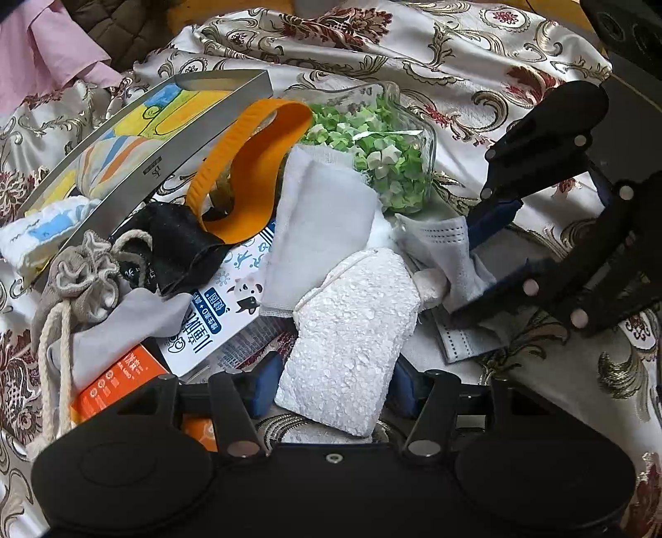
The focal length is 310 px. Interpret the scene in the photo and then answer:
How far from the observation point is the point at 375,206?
0.174 m

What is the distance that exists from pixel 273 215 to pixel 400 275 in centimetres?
9.6

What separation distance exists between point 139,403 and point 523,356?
0.569ft

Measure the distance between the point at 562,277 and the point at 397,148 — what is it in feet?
0.446

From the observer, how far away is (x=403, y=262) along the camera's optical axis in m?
0.152

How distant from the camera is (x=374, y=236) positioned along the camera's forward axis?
0.196 meters

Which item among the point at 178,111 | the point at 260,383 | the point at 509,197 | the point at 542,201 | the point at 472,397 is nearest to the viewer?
the point at 472,397

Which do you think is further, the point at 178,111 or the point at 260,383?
the point at 178,111

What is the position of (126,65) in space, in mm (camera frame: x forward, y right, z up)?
(452, -482, 508)

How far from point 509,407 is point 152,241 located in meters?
0.180

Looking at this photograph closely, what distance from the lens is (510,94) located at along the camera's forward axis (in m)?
0.277

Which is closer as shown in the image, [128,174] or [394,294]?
[394,294]

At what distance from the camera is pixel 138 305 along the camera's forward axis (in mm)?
141

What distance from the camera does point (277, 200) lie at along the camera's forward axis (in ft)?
0.635

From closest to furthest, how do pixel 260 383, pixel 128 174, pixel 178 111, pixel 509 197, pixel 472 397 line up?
pixel 472 397 → pixel 260 383 → pixel 509 197 → pixel 128 174 → pixel 178 111

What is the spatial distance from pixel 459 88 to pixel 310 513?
13.89 inches

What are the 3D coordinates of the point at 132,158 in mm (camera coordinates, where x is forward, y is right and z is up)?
(242, -203, 127)

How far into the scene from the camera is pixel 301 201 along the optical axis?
15.2cm

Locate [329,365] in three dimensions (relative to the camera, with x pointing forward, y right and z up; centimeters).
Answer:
(13.6, -0.3, -3.6)

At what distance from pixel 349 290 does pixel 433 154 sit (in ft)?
0.378

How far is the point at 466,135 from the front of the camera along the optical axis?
9.66 inches

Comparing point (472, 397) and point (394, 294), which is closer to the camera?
point (472, 397)

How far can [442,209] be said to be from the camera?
0.210m
